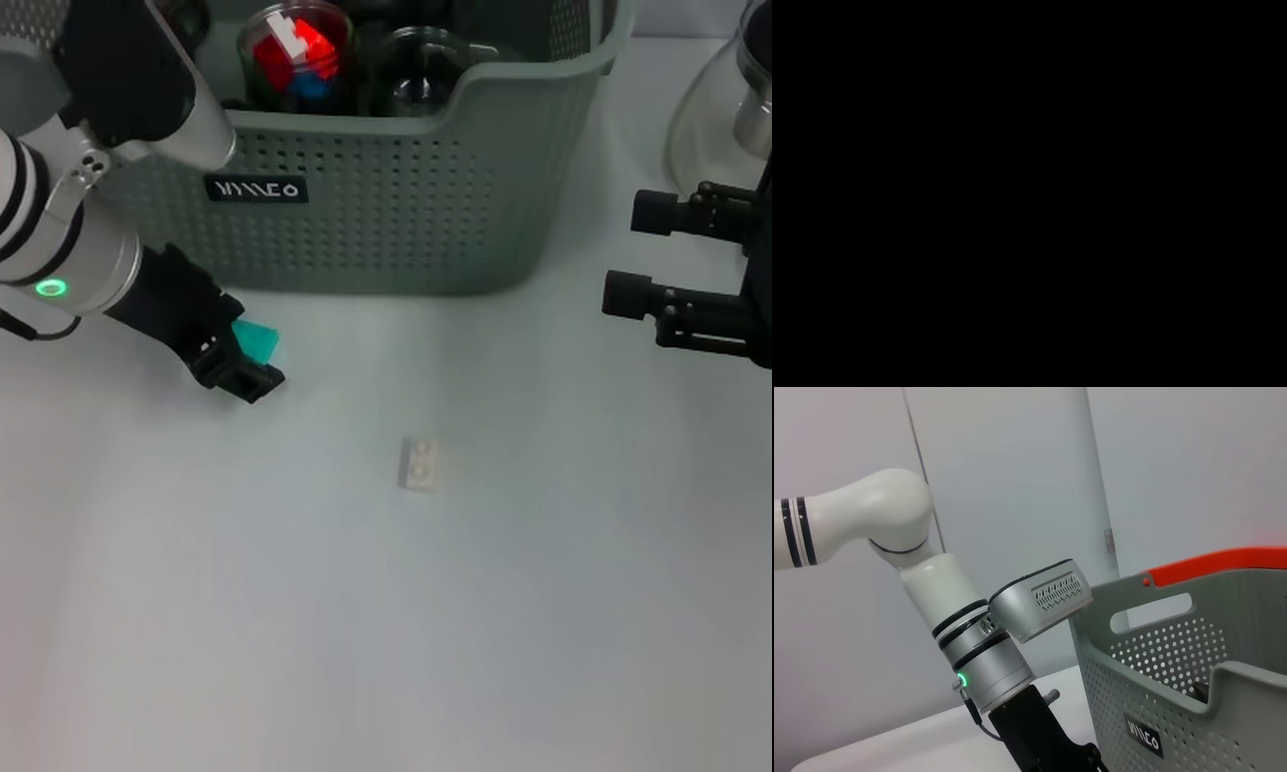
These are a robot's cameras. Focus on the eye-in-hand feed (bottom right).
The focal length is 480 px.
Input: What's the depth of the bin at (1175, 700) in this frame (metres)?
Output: 0.322 m or so.
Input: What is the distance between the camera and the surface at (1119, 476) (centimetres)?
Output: I'd estimate 82.3 cm.
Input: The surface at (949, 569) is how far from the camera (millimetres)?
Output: It's 462 mm away.
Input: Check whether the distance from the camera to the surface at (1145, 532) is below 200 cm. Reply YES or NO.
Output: YES
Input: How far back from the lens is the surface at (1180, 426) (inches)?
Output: Maybe 31.7 in.
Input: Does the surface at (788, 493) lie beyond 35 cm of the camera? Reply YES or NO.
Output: YES
